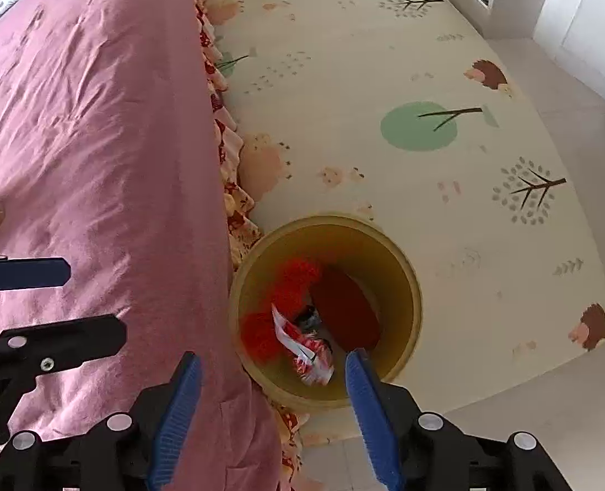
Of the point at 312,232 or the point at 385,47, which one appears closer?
the point at 312,232

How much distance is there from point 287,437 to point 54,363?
43.7 cm

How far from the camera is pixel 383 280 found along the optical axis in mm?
590

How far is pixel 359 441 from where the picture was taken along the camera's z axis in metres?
0.67

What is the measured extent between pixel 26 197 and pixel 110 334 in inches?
13.67

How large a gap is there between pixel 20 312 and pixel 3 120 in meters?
0.38

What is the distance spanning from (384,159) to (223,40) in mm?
717

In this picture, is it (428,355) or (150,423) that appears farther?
(428,355)

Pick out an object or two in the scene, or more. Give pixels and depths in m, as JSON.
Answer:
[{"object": "mat", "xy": [385, 84], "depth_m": 0.858}, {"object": "bin", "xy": [406, 299], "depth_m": 0.503}, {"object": "bed", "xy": [81, 121], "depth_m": 0.330}]

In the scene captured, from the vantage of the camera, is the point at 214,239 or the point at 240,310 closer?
the point at 214,239

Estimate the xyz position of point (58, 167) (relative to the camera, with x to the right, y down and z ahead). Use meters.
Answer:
(-0.284, -0.099, 0.317)

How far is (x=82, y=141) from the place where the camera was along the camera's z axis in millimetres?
321

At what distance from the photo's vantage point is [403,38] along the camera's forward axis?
89.5 centimetres

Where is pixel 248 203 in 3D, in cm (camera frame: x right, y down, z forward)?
(-11.5, -9.0, 71.4)

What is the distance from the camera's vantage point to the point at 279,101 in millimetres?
894

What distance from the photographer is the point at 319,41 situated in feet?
3.07

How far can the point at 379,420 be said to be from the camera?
8.5 cm

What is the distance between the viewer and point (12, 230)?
30.9 cm
